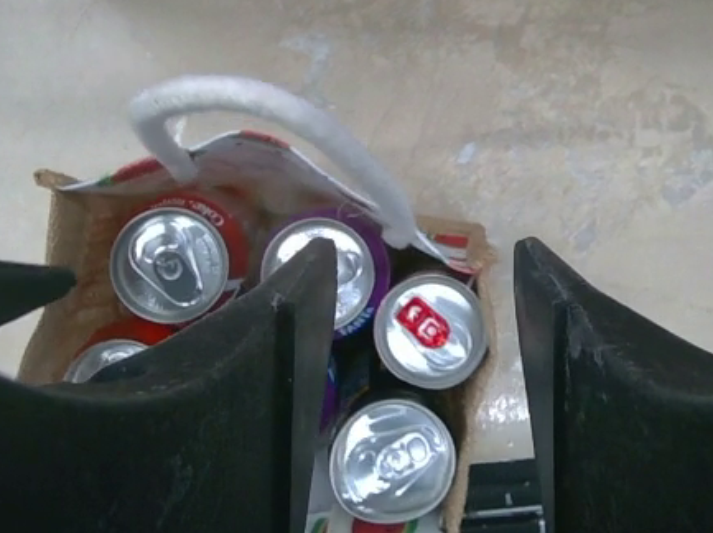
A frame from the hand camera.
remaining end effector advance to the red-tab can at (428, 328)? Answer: Something like 5.0 cm.
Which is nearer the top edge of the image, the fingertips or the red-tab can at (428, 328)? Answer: The fingertips are nearer the top of the image than the red-tab can at (428, 328).
